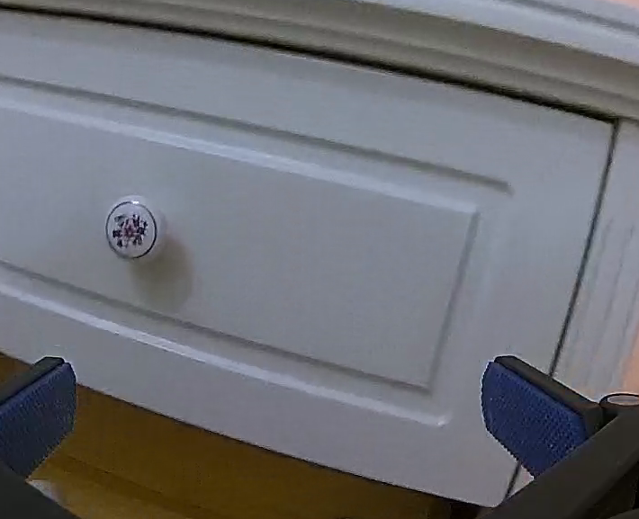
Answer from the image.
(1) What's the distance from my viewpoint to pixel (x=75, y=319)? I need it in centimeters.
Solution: Estimated at 33.9 centimeters.
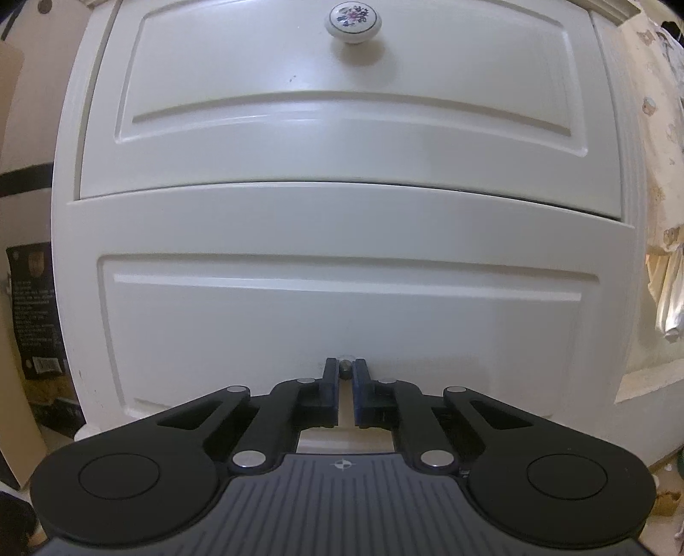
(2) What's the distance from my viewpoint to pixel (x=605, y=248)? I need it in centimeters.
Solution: Estimated at 13.3 centimeters.
